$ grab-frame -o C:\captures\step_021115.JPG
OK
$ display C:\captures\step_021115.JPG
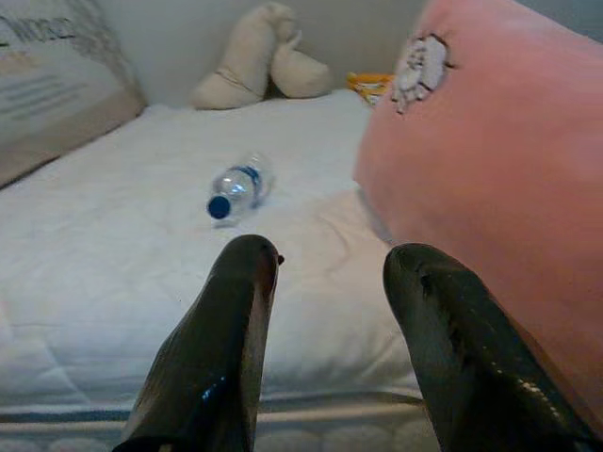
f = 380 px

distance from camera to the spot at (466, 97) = 307 millimeters
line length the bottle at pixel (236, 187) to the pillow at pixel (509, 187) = 352 millimeters
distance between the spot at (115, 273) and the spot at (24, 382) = 132 millimeters
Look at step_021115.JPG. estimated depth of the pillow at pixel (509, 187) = 268 millimeters
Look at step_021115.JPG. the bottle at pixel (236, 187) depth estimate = 529 millimeters
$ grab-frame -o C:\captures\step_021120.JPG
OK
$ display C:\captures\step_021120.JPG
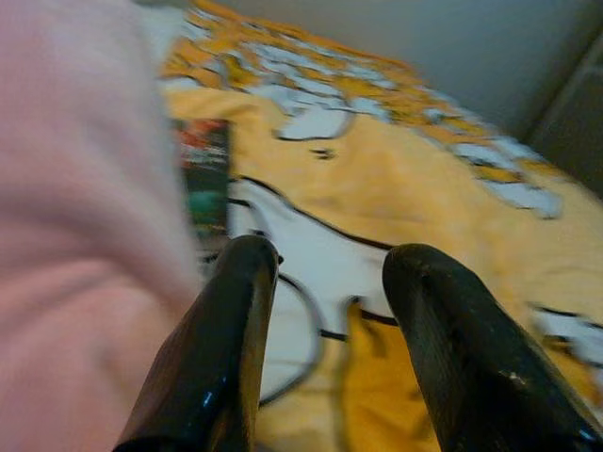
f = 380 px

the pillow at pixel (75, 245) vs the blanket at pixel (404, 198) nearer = the pillow
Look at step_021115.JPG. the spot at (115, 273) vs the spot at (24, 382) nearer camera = the spot at (24, 382)
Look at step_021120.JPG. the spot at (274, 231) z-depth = 323 millimeters
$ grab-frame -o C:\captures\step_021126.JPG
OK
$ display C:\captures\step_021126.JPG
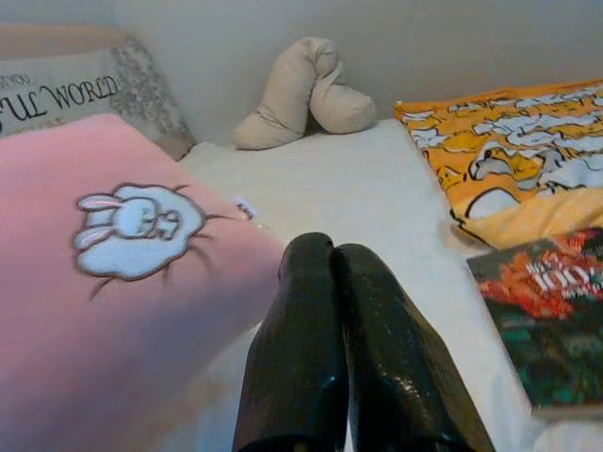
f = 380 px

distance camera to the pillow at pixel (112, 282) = 217 millimeters
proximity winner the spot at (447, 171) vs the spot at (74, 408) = the spot at (74, 408)
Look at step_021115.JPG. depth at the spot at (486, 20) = 319 millimeters
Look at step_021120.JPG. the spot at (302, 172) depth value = 377 millimeters
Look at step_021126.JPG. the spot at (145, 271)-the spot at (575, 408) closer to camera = the spot at (145, 271)
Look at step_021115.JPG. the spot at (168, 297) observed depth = 409 millimeters
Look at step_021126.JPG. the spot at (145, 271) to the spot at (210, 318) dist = 50 millimeters
